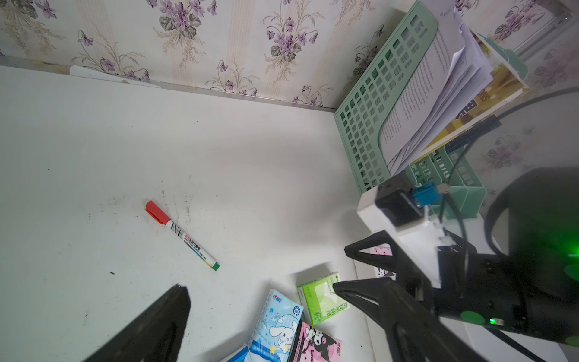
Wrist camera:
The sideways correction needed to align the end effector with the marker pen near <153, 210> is 20 cm to the left.
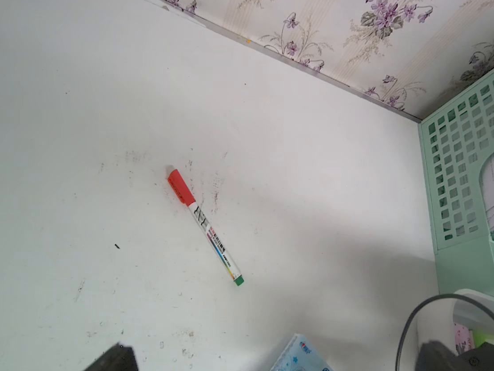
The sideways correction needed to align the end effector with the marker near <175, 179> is 12 cm to the left.
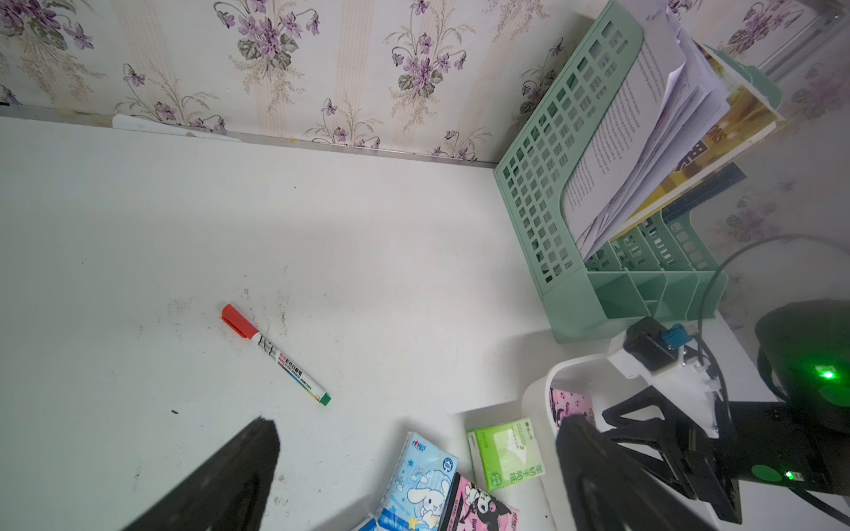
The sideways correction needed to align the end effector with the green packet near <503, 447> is 9 cm to the right.
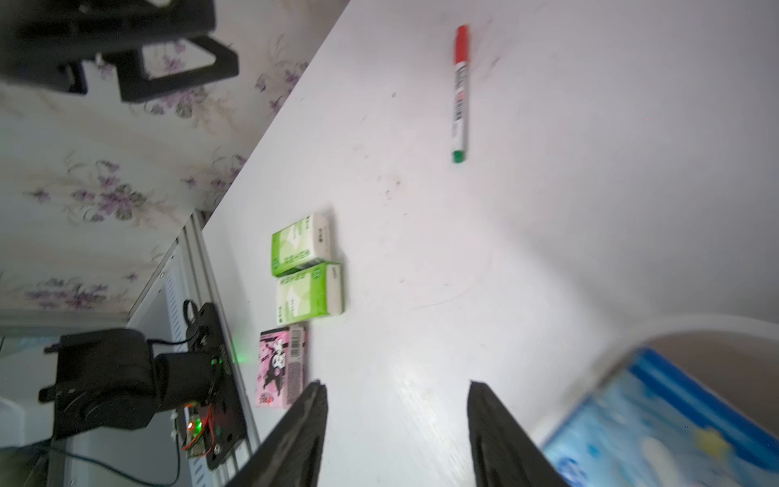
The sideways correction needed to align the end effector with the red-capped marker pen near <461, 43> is 7 cm to the right.
